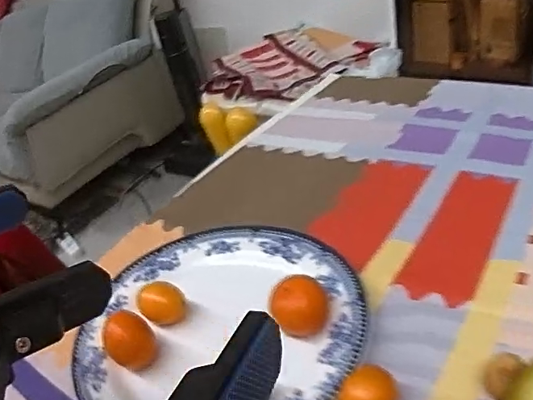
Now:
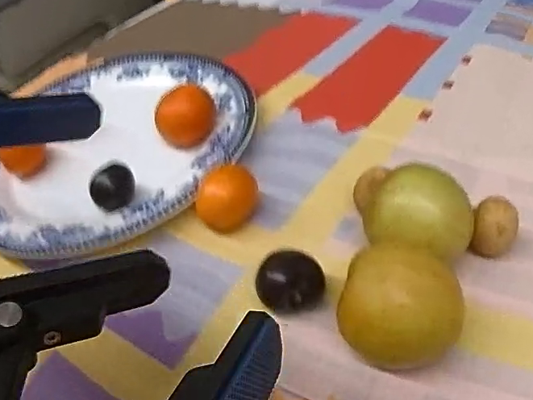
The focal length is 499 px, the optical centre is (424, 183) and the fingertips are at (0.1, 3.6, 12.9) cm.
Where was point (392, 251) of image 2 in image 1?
out of view
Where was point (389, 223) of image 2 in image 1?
out of view
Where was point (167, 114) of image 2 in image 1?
[284, 310]
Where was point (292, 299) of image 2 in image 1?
out of view
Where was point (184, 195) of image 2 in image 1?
[325, 396]
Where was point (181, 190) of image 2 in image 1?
[319, 390]
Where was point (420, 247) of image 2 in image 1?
out of view
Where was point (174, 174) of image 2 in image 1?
[304, 370]
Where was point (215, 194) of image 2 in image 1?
[361, 397]
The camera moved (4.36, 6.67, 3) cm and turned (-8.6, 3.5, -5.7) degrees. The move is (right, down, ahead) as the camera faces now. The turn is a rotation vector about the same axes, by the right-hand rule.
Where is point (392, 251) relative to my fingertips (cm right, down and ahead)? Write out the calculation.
Same point in image 1: out of view, so can't triangulate
Estimated depth ≈ 18.1 cm
Right of the camera = (x − centre x) × depth / focal length = (392 − 424) × 18.1 / 499 = -1.2 cm
Down from the camera = (y − centre y) × depth / focal length = (251 − 183) × 18.1 / 499 = 2.5 cm
Offset = (right, down, depth) − fingertips = (-1.2, 2.5, 18.1) − (0.1, 3.6, 12.9) = (-1.3, -1.1, 5.2) cm
Between the fingers? no
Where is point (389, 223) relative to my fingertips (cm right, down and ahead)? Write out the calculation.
Same point in image 1: out of view, so can't triangulate
Estimated depth ≈ 20.6 cm
Right of the camera = (x − centre x) × depth / focal length = (389 − 424) × 20.6 / 499 = -1.4 cm
Down from the camera = (y − centre y) × depth / focal length = (223 − 183) × 20.6 / 499 = 1.7 cm
Offset = (right, down, depth) − fingertips = (-1.4, 1.7, 20.6) − (0.1, 3.6, 12.9) = (-1.5, -1.9, 7.7) cm
Between the fingers? no
